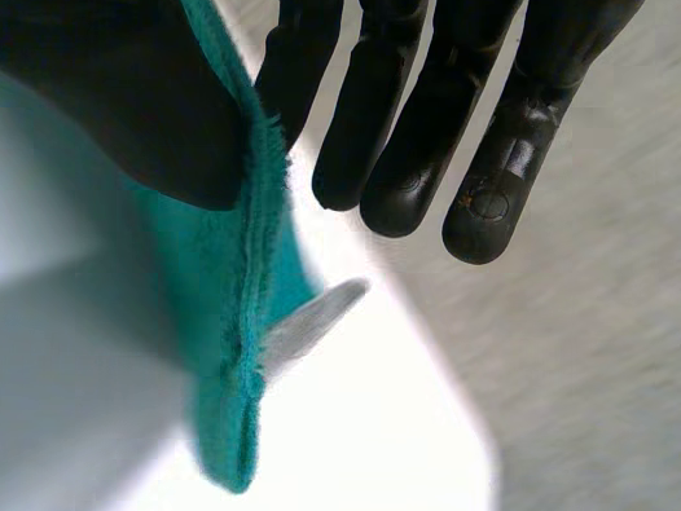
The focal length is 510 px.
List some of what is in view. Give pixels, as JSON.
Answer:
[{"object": "white tag", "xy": [312, 317]}]

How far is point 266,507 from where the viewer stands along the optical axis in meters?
0.30

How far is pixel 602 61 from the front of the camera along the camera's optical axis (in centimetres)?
54.1

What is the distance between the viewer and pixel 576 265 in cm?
59.3

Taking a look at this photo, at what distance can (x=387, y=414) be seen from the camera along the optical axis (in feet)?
1.62

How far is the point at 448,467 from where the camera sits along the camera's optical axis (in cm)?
56.7

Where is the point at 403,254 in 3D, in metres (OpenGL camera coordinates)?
(0.079, 0.002, -0.651)

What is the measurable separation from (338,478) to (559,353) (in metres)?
0.36

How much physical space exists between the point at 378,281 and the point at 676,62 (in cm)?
39.5

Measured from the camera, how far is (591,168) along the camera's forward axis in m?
0.57

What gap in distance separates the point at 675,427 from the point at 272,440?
1.672ft

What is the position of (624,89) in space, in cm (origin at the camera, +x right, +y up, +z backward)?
(29.8, 17.4, -54.1)

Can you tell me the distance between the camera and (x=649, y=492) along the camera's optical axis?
62.4cm

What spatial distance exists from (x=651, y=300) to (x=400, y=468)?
1.121 ft

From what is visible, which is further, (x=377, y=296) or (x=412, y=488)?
(x=377, y=296)

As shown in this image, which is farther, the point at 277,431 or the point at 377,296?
the point at 377,296

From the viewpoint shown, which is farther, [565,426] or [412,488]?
[565,426]

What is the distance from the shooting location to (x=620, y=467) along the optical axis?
0.63m
